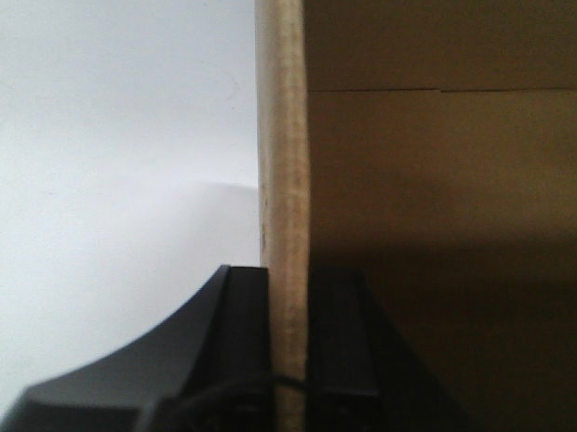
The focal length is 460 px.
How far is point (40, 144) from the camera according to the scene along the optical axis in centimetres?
39.0

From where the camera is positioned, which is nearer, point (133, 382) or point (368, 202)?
point (133, 382)

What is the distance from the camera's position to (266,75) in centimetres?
9.8

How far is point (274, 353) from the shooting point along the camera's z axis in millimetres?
86

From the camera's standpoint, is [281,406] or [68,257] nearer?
[281,406]

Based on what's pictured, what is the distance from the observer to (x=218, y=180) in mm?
374

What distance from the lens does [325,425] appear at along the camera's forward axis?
0.077 m

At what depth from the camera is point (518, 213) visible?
1.118 ft

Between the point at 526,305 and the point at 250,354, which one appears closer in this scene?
the point at 250,354

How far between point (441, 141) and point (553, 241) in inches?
4.20

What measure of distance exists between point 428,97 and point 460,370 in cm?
20.0

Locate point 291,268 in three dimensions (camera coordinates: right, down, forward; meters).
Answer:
(0.001, 0.010, 0.087)

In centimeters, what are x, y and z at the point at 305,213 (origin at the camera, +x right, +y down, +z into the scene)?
(0.3, -0.1, 8.2)

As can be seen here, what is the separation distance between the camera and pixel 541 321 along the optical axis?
32.7 cm

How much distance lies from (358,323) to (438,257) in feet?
0.859

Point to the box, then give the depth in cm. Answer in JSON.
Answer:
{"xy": [438, 181], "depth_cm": 34.7}

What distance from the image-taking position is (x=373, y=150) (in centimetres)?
35.0

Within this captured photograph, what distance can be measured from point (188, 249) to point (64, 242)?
0.326ft
